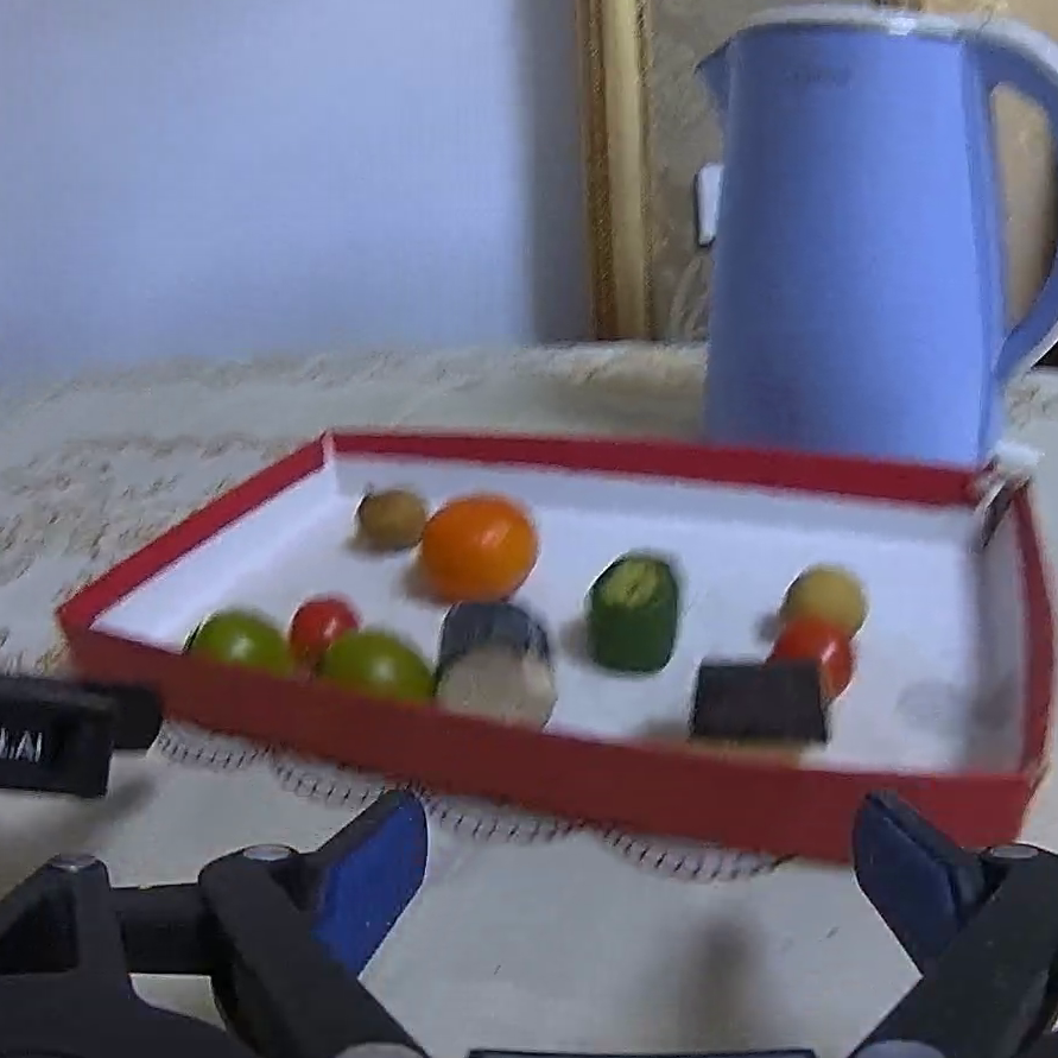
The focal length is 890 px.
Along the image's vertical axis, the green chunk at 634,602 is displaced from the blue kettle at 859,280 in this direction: down.
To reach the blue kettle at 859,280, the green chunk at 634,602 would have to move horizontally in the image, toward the right.
